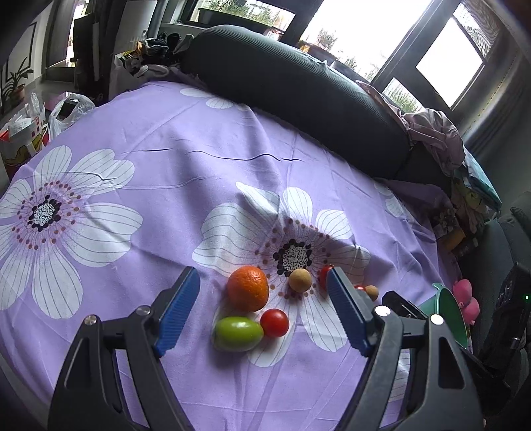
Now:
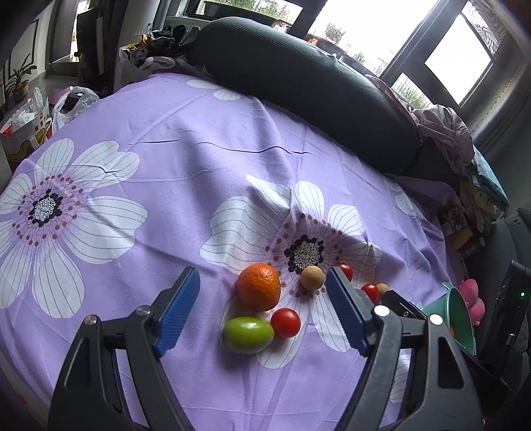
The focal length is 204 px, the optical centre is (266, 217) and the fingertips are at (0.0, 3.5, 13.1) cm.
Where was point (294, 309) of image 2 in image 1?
[283, 310]
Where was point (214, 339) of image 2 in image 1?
[206, 338]
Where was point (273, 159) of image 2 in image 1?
[262, 166]
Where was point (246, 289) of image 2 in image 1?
[235, 291]
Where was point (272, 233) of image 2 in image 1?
[261, 237]
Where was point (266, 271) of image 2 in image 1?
[254, 273]
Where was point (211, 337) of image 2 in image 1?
[203, 335]
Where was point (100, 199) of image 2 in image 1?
[97, 205]
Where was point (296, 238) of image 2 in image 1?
[285, 242]
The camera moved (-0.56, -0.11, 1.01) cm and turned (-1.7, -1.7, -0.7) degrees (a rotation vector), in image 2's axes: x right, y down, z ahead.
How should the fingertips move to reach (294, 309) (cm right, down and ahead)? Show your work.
Same point in image 1: (283, 310)
Lens distortion: small
With the camera's turn undone = (283, 310) rotated by (1.7, 1.7, 0.7) degrees = (288, 303)
Shift in x = 288 - 294 = -6 px, too small to triangulate
Estimated depth: about 18.8 cm
Right of the camera: about 2.8 cm
Down from the camera: about 9.2 cm
From the fingertips = (right, down, depth) - fingertips = (2.8, 9.2, 18.8) - (0.0, 3.5, 13.1) = (2.8, 5.7, 5.7) cm
Between the fingers? no
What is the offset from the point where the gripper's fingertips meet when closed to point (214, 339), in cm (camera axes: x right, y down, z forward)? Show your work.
Same point in image 1: (206, 338)
Lens distortion: large, but it has little effect on this depth
With the camera's turn undone = (206, 338) rotated by (1.7, 1.7, 0.7) degrees = (212, 328)
Shift in y = 328 - 339 = -11 px
Pixels from centre = 328 - 217 = 111 px
Depth = (focal length * move down - pixels from centre * move ahead) / shift = (204 * (-0.11) - 111 * 1.01) / (-11) = (-22.44 - 112.11) / (-11) = -134.55 / (-11) = 12.2 cm
Right of the camera: about -3.7 cm
Down from the camera: about 8.6 cm
From the fingertips = (right, down, depth) - fingertips = (-3.7, 8.6, 12.2) - (0.0, 3.5, 13.1) = (-3.7, 5.1, -0.9) cm
Between the fingers? no
